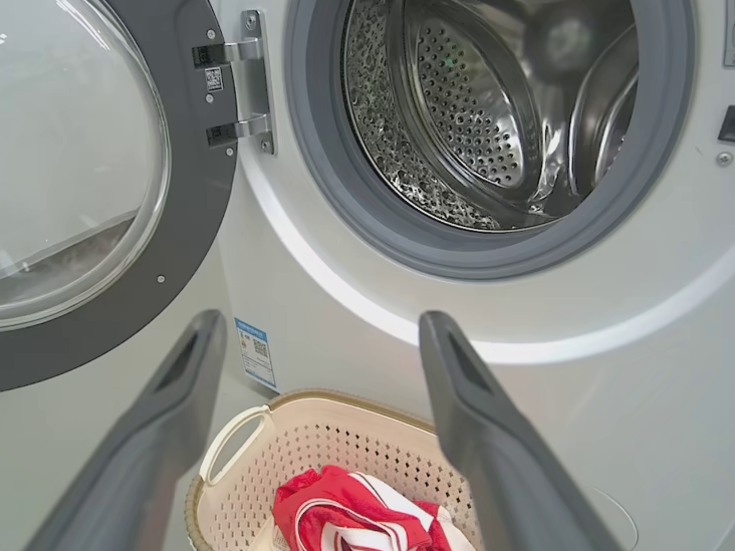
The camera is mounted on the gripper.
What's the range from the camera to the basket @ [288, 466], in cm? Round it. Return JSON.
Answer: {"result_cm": 57}
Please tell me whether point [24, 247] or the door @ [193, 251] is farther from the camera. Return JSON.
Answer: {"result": "door @ [193, 251]"}
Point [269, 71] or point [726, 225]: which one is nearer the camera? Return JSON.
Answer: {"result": "point [726, 225]"}
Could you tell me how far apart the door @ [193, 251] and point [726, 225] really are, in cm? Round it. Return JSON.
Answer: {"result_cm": 43}
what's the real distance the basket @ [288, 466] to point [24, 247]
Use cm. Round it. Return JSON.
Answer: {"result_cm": 37}
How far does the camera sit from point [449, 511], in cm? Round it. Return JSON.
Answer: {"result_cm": 53}
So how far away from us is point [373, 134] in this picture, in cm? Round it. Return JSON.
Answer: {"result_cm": 76}
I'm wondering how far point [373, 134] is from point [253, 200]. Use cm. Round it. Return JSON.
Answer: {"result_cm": 28}
